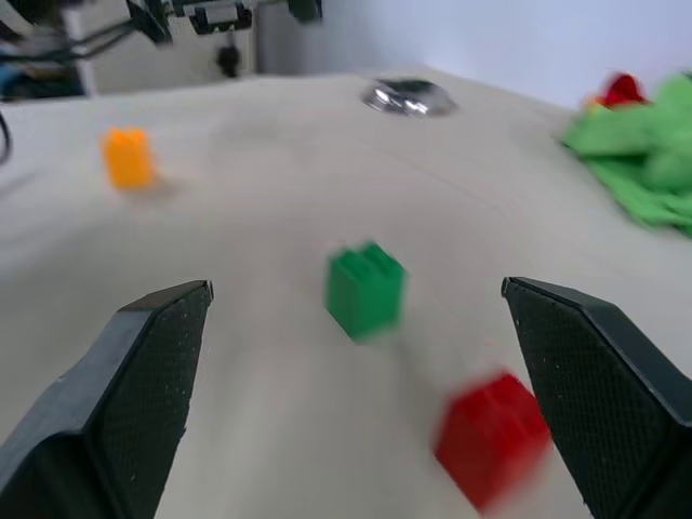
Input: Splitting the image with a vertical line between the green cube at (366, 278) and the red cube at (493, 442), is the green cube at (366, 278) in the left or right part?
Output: Left.
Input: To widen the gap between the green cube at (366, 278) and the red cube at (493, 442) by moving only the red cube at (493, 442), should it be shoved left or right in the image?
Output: Right.
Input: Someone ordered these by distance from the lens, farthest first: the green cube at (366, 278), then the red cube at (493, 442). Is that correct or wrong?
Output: Correct.
